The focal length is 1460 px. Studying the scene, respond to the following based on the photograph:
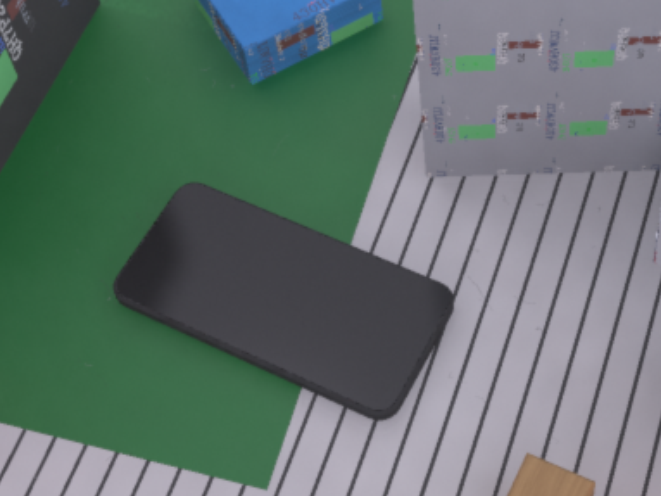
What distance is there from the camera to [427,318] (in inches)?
26.56

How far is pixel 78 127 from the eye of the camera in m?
0.76

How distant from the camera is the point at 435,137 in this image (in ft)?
2.28

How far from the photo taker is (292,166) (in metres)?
0.74

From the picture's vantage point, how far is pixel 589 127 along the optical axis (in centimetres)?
68.5

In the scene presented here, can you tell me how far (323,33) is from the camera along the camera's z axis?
763mm

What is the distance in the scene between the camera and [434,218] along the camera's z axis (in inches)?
28.06

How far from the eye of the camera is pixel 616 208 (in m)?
0.71

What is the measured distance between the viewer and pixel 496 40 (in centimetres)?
63.2
